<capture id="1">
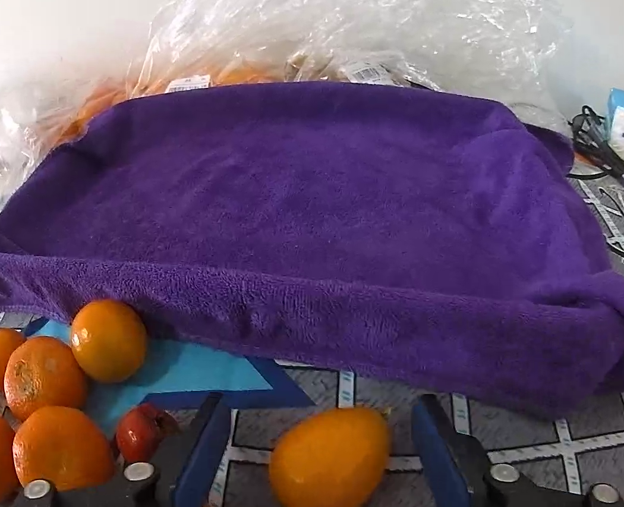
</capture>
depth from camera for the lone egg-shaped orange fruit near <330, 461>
9 cm
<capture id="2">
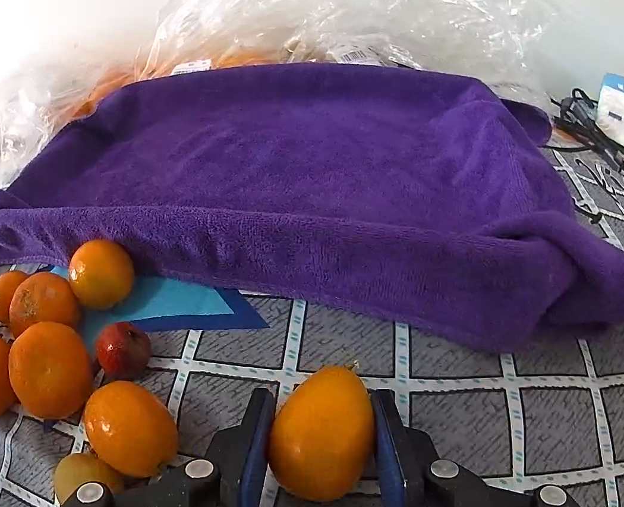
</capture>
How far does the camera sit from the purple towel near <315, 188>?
20 cm
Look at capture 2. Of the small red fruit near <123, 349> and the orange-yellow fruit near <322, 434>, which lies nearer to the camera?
the orange-yellow fruit
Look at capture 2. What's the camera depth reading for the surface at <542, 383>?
11 cm
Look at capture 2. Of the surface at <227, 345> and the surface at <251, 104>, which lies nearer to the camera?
the surface at <227, 345>
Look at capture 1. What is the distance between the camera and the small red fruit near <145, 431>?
10 cm
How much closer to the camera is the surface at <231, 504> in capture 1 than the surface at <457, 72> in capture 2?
21 cm
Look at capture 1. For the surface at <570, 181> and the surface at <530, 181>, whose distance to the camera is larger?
the surface at <570, 181>
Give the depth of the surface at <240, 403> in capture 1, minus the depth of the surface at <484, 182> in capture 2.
-6 cm
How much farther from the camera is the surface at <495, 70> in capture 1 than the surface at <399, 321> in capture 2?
16 cm
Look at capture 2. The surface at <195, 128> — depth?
28 cm
